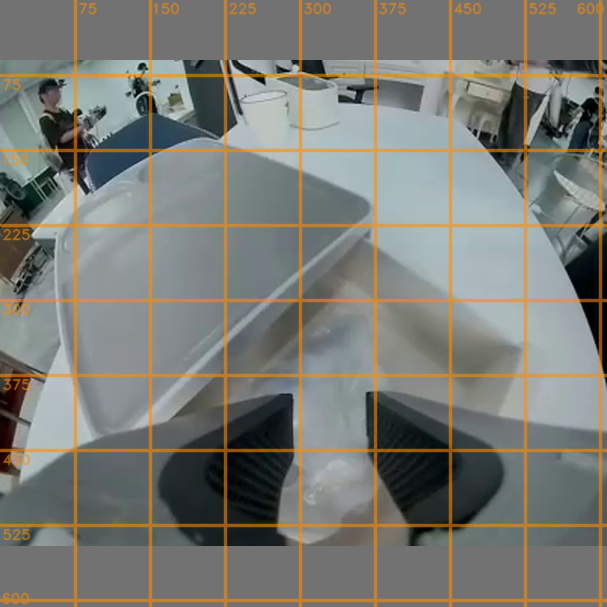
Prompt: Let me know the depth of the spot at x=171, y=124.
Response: about 50.6 cm

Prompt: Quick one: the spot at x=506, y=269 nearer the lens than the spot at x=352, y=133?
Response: yes

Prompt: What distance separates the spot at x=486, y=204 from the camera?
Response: about 24.4 cm

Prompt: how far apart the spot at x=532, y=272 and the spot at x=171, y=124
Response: about 87.7 cm

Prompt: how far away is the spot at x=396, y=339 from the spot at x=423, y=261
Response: about 9.0 cm

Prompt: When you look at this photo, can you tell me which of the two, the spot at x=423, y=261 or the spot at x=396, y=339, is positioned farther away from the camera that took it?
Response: the spot at x=423, y=261

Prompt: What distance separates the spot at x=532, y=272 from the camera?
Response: about 18.4 cm

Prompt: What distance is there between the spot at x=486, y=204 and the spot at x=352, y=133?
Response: about 29.2 cm

